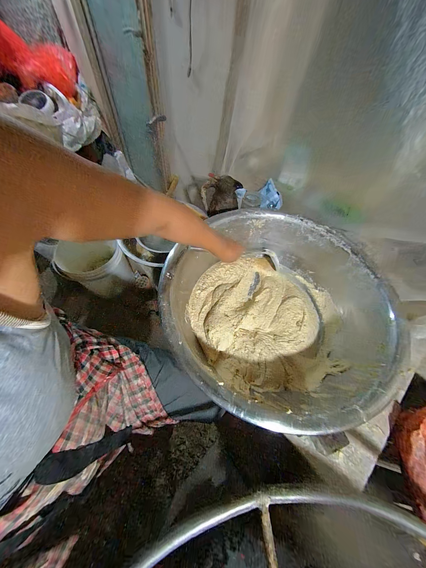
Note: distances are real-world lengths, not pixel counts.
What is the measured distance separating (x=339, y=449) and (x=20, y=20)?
3.13 m

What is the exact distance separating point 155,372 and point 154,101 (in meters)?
1.30

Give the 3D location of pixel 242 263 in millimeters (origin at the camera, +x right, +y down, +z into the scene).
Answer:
(109, -75, 719)

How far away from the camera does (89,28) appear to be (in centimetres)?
113.5

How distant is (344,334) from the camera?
1.870ft

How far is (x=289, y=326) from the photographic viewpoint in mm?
599

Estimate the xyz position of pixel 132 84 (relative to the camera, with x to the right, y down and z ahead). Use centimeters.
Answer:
(-49.2, -122.7, 118.3)

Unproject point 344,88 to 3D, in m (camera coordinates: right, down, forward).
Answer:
(0.344, -0.509, 0.503)

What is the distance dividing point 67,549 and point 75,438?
0.832 feet

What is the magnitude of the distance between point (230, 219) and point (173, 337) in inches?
16.81

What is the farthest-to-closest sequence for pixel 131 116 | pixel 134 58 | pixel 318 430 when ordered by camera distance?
1. pixel 131 116
2. pixel 134 58
3. pixel 318 430

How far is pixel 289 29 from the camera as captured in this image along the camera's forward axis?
44.2 cm

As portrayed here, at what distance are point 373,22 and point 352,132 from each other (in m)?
0.21

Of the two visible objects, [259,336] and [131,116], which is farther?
[131,116]

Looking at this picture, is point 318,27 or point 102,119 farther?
point 102,119

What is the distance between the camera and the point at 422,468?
424mm

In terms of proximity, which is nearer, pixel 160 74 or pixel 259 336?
pixel 259 336

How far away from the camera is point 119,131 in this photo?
153.1 cm

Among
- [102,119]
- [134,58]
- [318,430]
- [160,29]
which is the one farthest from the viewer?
[102,119]

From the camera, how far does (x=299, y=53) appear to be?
0.48m

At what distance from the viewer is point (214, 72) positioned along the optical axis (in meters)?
0.67

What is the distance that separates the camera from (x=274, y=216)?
65.2cm

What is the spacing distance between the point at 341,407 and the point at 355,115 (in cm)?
73.8
